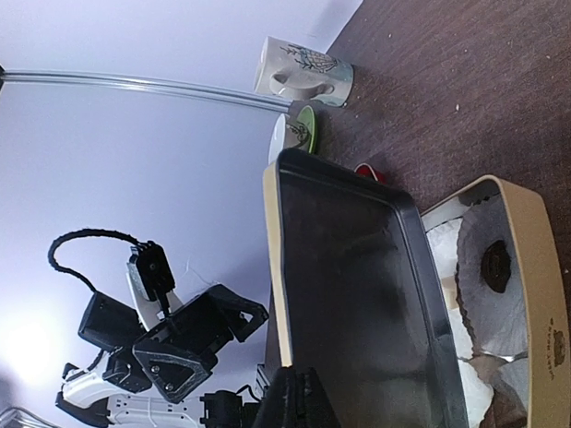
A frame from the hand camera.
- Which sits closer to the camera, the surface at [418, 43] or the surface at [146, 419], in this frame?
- The surface at [418, 43]
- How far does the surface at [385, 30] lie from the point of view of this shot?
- Around 352 mm
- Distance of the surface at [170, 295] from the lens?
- Around 298 mm
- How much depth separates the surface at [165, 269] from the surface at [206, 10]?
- Around 239 mm
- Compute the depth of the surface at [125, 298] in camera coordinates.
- Around 695 mm
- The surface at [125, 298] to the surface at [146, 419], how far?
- Around 323 mm
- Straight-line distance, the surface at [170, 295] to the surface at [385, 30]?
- Around 413 mm
